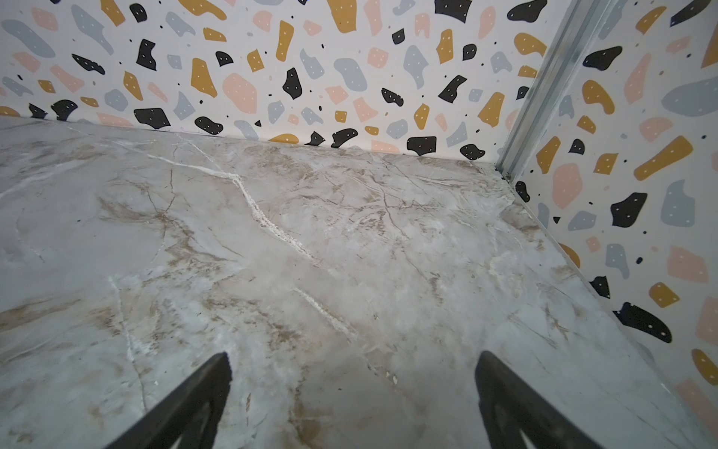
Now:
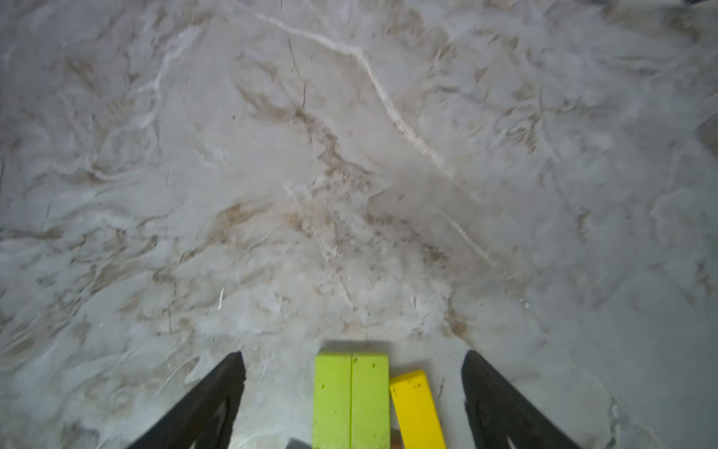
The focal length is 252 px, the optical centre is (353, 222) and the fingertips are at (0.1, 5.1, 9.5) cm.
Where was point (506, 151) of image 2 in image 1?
[360, 234]
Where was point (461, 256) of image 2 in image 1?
[315, 332]
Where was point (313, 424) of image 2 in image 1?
out of view
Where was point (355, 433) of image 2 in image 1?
out of view
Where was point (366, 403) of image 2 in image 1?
out of view
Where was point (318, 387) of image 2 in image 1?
out of view
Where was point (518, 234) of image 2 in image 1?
[377, 302]
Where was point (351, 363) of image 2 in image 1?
out of view
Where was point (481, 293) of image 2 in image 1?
[339, 373]
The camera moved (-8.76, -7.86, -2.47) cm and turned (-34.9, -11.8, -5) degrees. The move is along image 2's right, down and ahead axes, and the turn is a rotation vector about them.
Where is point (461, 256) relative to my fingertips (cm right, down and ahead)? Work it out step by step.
Match in image 1: (315, 332)
Lens distortion: small
With the camera's turn undone = (315, 332) rotated by (34.9, 11.8, 5) degrees = (367, 170)
Disparity in x = 367 - 461 = -94 px
Pixels from centre = 367 - 353 = 14 px
Depth = (focal length * move right - pixels from centre * move ahead) / disparity = (252 * (-8.76) - 14 * (-2.47)) / (-94) = (-2207.52 - (-34.58)) / (-94) = -2172.94 / (-94) = 23.1 cm
Right of the camera ~ 9.9 cm
Down from the camera ~ 2.9 cm
Offset = (right, down, depth) - fingertips = (9.9, 2.9, 23.1) - (0.1, 5.1, 9.5) = (9.8, -2.2, 13.6) cm
Would closing now pinch that exact spot? no
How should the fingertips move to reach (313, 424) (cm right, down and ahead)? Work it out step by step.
Match in image 1: out of view, so can't triangulate
Depth by eye ~ 19.4 cm
Right of the camera ~ -3.1 cm
Down from the camera ~ 14.6 cm
Offset = (right, down, depth) - fingertips = (-3.1, 14.6, 19.4) - (0.1, 5.1, 9.5) = (-3.2, 9.5, 9.9) cm
Would closing now pinch that exact spot? no
